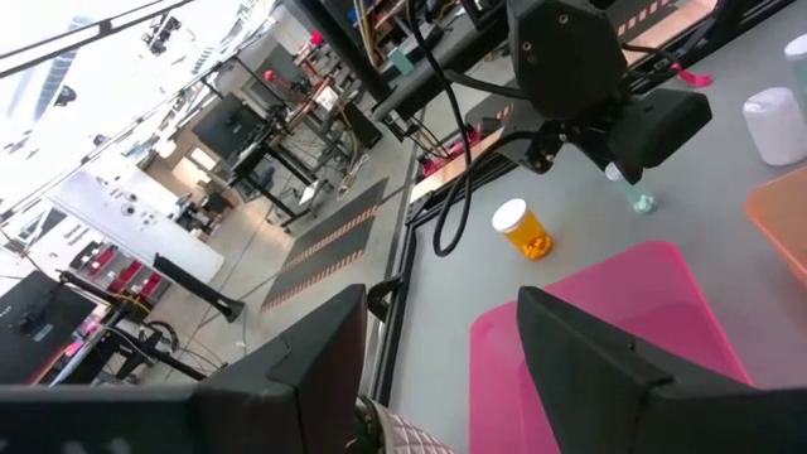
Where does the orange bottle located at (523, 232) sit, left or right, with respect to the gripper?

Right

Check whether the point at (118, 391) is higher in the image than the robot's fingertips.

No

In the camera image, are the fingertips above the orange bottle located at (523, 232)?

No

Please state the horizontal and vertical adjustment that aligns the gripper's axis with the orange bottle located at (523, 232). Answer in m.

Right: 0.121 metres and down: 0.104 metres

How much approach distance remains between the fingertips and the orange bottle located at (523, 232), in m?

Approximately 0.338 metres

